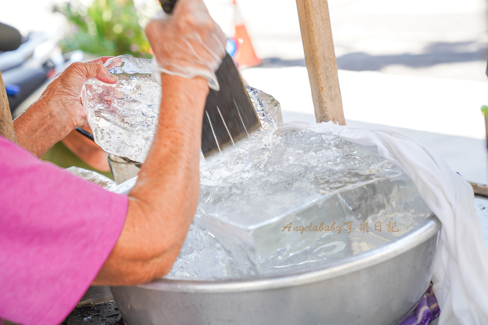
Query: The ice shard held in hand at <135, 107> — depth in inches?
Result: Looks like 28.5 in.
